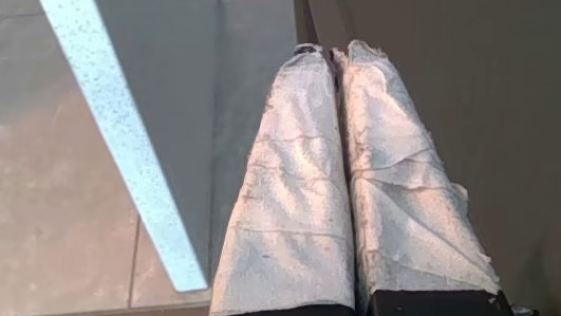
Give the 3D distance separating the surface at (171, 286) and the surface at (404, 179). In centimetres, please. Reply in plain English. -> A straight line from the surface at (171, 286) to the surface at (404, 179) would be 81.6 cm long.
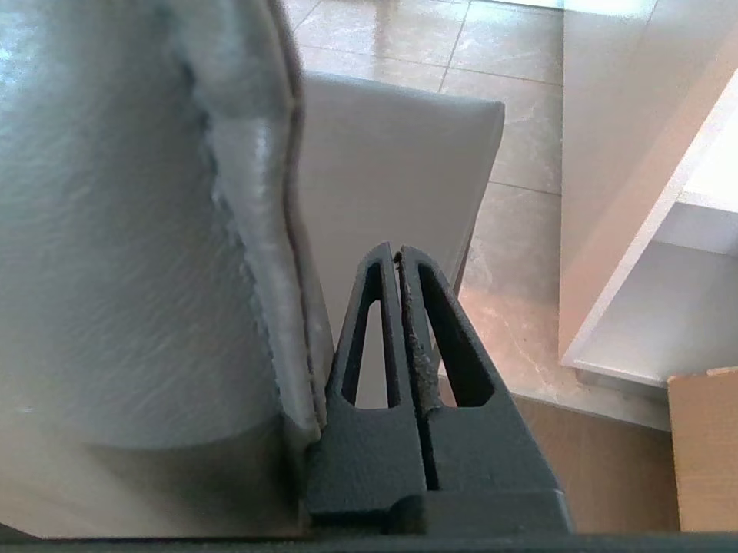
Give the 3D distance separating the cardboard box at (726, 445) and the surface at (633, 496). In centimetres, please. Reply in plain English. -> A straight line from the cardboard box at (726, 445) to the surface at (633, 496) would be 16.5 cm long.
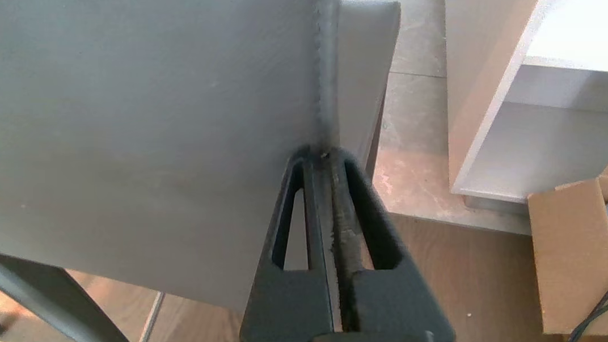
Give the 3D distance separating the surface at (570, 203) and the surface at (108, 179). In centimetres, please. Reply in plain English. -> A straight line from the surface at (570, 203) to the surface at (108, 179) would be 82.4 cm long.
